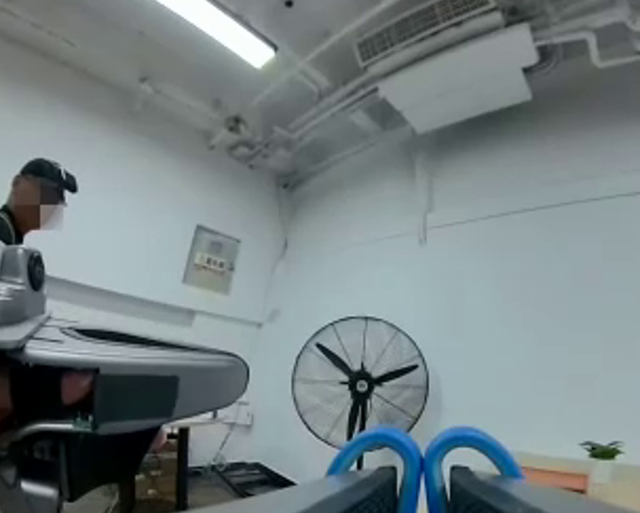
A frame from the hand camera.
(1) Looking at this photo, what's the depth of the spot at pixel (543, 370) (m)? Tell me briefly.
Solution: Approximately 1.2 meters.
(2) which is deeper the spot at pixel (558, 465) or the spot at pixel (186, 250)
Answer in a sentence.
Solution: The spot at pixel (186, 250) is further.
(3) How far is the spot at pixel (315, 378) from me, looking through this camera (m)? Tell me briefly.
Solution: 1.7 meters.
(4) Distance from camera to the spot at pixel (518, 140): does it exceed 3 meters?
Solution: Nope
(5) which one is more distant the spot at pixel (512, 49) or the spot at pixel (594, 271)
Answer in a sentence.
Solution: The spot at pixel (512, 49) is the farther one.
